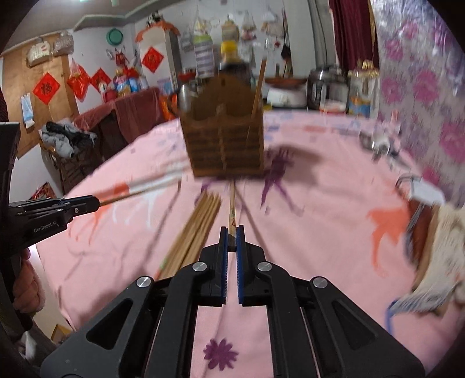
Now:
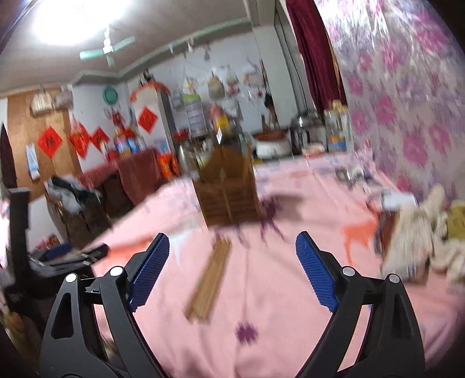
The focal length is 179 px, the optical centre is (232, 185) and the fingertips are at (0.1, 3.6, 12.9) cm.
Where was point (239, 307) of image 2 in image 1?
[217, 312]
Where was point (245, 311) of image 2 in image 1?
[223, 318]
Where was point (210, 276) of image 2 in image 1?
[184, 244]
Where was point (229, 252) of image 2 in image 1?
[216, 216]
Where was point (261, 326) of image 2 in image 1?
[242, 348]
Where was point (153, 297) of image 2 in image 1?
[110, 265]
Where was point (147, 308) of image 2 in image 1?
[102, 279]
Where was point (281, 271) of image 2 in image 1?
[285, 260]
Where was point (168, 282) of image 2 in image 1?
[131, 246]
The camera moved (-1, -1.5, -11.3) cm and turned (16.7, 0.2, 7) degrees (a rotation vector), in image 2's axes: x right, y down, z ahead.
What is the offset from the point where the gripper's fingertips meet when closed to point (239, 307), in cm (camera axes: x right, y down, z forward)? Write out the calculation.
Same point in image 1: (217, 312)
Lens distortion: large, but it mostly cancels out here
With the camera's turn undone = (217, 312) rotated by (-16.7, -0.2, -7) degrees = (236, 416)
Parallax in y = 416 - 307 = 109 px
Pixels from centre = 416 - 185 = 231 px
Depth = (focal length × move down - pixels from centre × move ahead) / parallax = (179 × (-1.5) - 231 × (-11.3)) / 109 = (-268.5 - (-2610.3)) / 109 = 2341.8 / 109 = 21.5 cm
Right of the camera ≈ 1.0 cm
Down from the camera ≈ 17.5 cm
Offset = (right, down, depth) - fingertips = (1.0, 17.5, 21.5) - (0.1, 3.6, 12.9) = (0.9, 13.9, 8.6) cm
Would closing now pinch that exact spot? no
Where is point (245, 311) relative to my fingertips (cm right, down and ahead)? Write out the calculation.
Same point in image 1: (223, 318)
Lens distortion: large, but it mostly cancels out here
With the camera's turn undone = (223, 318) rotated by (-16.7, -0.2, -7) degrees = (245, 425)
Parallax in y = 425 - 311 = 114 px
Pixels from centre = 425 - 185 = 240 px
Depth = (focal length × move down - pixels from centre × move ahead) / parallax = (179 × (-1.5) - 240 × (-11.3)) / 114 = (-268.5 - (-2712)) / 114 = 2443.5 / 114 = 21.4 cm
Right of the camera ≈ 1.8 cm
Down from the camera ≈ 18.3 cm
Offset = (right, down, depth) - fingertips = (1.8, 18.3, 21.4) - (0.1, 3.6, 12.9) = (1.7, 14.7, 8.5) cm
Would closing now pinch that exact spot? no
